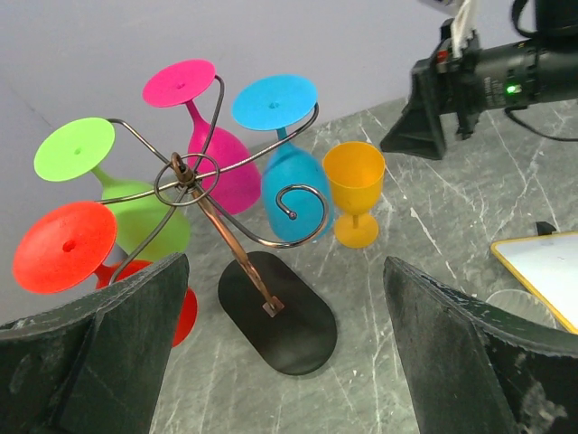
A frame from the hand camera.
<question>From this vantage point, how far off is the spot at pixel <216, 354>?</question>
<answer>53.1 centimeters</answer>
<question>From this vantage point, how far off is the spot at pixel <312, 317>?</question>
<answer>51.7 centimeters</answer>
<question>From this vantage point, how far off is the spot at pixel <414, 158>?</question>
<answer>67.2 centimeters</answer>
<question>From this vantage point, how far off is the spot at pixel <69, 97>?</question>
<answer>57.6 centimeters</answer>
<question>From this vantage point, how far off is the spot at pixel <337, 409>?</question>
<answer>46.2 centimeters</answer>
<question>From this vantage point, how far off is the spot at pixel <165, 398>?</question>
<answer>50.8 centimeters</answer>
